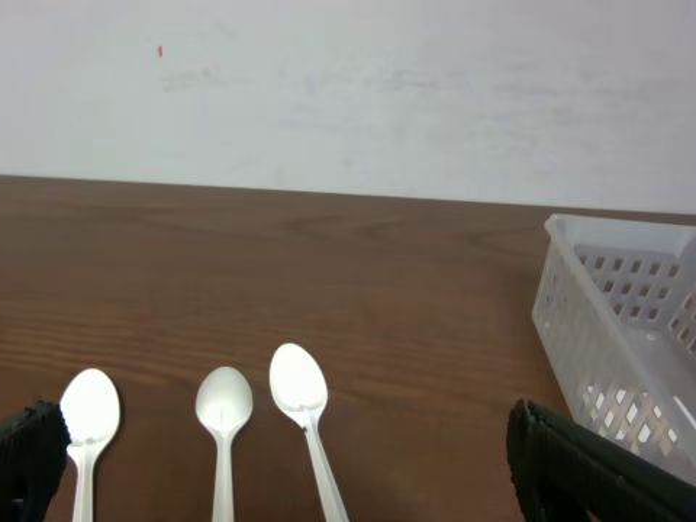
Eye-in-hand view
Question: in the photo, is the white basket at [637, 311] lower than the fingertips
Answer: no

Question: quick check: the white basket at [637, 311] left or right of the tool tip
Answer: right

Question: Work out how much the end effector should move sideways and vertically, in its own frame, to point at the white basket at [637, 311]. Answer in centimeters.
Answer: right 29.4, down 13.4

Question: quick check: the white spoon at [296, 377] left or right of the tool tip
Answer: right

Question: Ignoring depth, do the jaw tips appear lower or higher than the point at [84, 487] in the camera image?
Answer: higher

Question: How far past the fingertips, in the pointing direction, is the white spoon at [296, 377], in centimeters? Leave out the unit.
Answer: 18.2

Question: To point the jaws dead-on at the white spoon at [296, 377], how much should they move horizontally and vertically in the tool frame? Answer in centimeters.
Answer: right 1.0, down 14.0

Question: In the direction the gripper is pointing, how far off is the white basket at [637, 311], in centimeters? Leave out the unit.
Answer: 25.9

